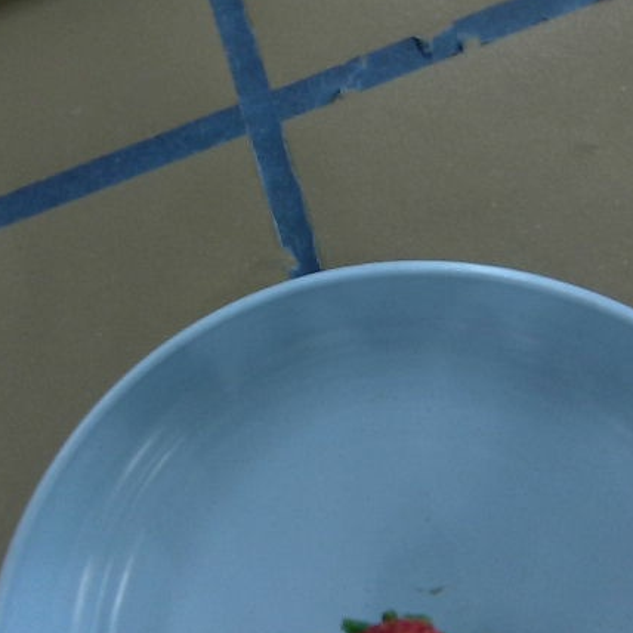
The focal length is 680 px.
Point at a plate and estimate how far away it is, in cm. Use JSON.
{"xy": [488, 450], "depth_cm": 16.4}
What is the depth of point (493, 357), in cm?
16.2
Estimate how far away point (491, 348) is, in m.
0.161
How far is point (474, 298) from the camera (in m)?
0.152
